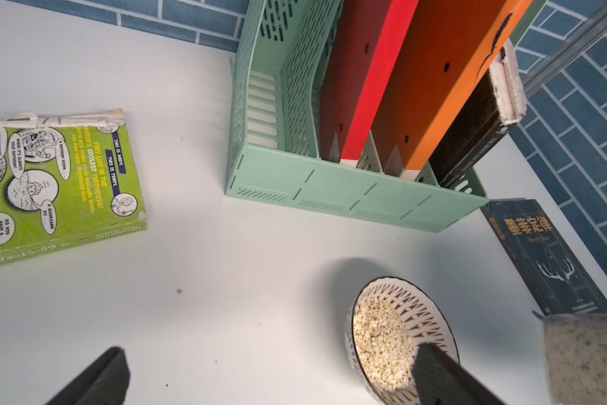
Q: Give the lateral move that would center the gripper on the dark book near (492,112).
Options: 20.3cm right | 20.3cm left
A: 20.3cm right
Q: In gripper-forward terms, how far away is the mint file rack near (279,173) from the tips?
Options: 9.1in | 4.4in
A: 9.1in
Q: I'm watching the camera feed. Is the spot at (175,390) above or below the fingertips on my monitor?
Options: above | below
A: below
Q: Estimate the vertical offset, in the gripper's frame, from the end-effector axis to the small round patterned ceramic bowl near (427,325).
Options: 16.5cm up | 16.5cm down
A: 16.5cm down
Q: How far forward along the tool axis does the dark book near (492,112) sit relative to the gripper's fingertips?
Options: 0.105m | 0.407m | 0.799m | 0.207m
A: 0.207m
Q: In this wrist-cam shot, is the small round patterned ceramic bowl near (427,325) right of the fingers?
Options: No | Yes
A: Yes
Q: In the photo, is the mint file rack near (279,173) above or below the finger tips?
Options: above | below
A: above
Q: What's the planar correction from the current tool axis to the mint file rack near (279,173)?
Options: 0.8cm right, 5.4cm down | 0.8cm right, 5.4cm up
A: 0.8cm right, 5.4cm down
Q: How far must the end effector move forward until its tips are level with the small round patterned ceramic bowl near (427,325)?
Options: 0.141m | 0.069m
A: 0.141m
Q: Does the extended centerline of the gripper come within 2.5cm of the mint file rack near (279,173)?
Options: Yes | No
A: No
